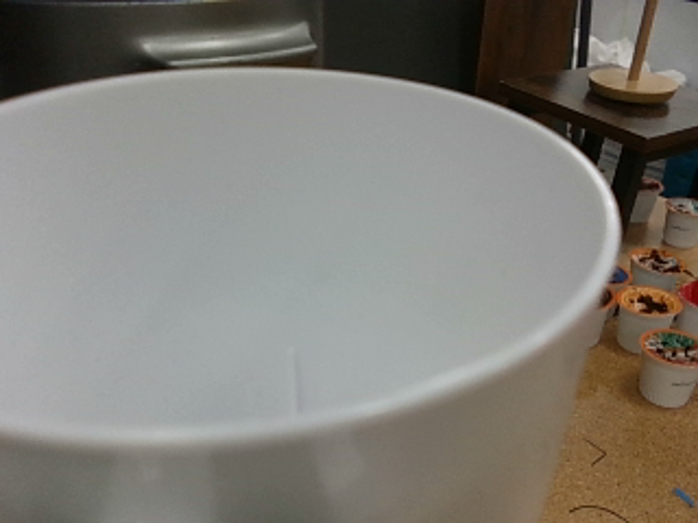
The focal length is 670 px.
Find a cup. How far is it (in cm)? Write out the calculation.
Position in the image: (670, 351)
Edges: (668, 330), (668, 406)
Span in pixels = 406 - 330 = 76 px
Actual span: about 5.8 cm
Depth = focal length * actual span / span in pixels = 670 * 5.8 / 76 = 51.1 cm
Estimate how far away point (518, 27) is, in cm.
78.8
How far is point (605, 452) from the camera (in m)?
0.454
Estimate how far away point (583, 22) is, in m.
0.980
